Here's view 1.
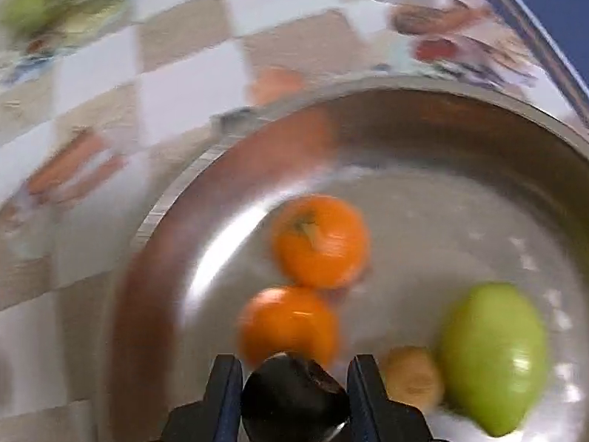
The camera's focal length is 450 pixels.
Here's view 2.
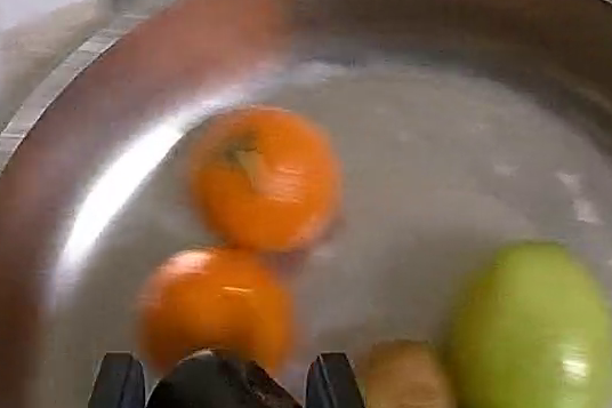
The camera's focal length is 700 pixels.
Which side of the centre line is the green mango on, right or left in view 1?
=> right
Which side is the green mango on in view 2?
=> right
